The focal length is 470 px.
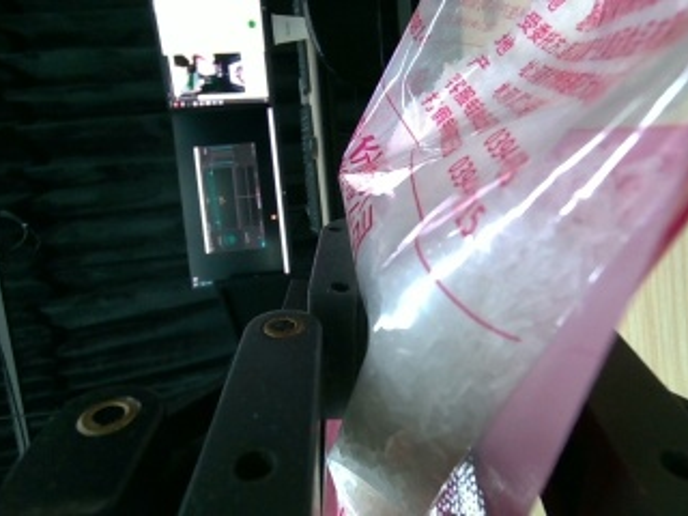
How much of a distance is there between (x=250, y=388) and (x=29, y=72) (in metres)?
2.501

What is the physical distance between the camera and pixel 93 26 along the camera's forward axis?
2.020 meters

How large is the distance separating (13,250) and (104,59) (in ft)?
3.034

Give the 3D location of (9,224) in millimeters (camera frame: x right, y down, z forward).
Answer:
(-1453, -145, 2126)

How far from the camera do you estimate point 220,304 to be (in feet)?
7.199

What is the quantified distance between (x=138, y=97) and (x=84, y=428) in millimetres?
2284

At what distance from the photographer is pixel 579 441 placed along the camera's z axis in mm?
62

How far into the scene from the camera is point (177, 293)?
2.184 meters

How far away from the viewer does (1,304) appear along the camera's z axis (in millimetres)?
2162

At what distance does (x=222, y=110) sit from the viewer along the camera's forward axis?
1.760 m

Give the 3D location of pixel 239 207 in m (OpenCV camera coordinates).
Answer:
(-0.391, -0.191, 1.800)

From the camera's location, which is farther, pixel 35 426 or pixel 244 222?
pixel 35 426

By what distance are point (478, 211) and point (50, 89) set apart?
8.048 feet

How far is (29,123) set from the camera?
2.070m

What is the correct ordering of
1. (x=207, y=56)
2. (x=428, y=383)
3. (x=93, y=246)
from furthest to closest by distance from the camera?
1. (x=93, y=246)
2. (x=207, y=56)
3. (x=428, y=383)

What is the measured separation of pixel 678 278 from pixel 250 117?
1.696 m

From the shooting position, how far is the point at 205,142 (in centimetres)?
177.3

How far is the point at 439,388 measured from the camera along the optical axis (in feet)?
0.232

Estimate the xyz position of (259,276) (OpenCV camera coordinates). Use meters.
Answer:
(-0.327, 0.071, 1.845)

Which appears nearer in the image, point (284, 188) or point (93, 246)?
point (284, 188)

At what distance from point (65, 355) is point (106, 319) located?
255 millimetres

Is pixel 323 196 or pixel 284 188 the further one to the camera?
pixel 284 188

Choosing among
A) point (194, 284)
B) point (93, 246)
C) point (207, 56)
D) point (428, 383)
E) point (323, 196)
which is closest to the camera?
point (428, 383)
